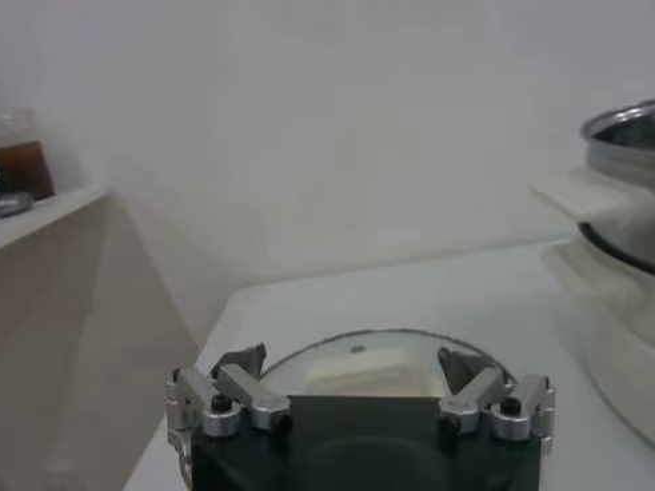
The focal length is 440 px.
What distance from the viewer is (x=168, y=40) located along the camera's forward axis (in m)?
0.60

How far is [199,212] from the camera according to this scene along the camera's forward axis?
689 millimetres

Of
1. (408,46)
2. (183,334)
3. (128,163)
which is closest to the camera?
(408,46)

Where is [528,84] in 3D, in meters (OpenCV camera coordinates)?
(0.267, -0.213, 0.579)

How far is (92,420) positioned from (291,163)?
0.66 m

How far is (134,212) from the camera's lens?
69.8cm

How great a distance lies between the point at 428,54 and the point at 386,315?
34.4cm

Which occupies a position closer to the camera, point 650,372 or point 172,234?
point 650,372

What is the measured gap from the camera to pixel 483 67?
0.58 metres

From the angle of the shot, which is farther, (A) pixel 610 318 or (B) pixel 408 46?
(B) pixel 408 46

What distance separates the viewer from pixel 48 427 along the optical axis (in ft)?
2.90

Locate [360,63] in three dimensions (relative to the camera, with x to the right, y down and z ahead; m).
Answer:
(0.045, -0.242, 0.588)

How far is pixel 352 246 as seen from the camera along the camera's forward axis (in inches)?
26.89

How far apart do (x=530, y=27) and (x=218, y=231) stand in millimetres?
520

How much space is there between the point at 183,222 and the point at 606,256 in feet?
1.91

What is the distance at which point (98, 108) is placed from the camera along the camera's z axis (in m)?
0.64

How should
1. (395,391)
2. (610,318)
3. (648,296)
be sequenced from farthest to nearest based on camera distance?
1. (395,391)
2. (610,318)
3. (648,296)

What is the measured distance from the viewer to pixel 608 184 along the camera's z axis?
26.8cm

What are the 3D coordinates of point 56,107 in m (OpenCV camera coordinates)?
(-0.396, -0.202, 0.648)

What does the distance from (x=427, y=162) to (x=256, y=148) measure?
247 mm

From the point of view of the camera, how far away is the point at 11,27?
2.014 ft

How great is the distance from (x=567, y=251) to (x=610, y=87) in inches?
14.77

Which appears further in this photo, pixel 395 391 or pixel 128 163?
pixel 128 163
